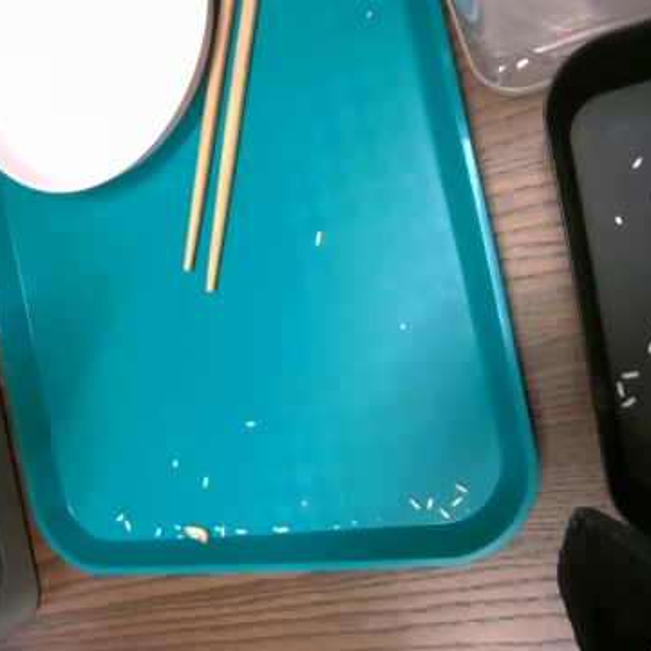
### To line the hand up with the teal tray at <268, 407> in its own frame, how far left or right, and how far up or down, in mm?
left by 6, then down by 100

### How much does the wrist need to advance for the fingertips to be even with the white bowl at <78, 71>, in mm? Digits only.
305

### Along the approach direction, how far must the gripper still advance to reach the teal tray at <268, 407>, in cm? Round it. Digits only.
19

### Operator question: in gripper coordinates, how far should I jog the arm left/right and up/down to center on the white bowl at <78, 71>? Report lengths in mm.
left by 120, then up by 63

